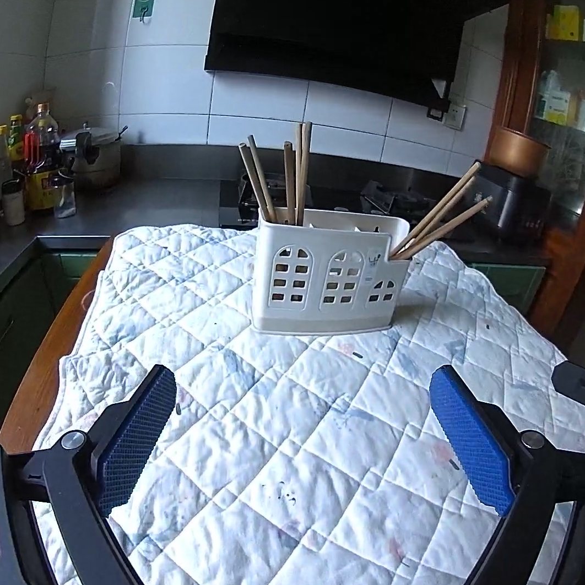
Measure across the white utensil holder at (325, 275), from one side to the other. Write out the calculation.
True span ≈ 15.5 cm
Opposite edges: (328, 334), (334, 211)
Span in pixels = √((334 - 328)² + (334 - 211)²) = 123 px
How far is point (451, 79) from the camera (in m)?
1.05
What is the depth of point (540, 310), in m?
1.05
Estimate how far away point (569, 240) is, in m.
0.92
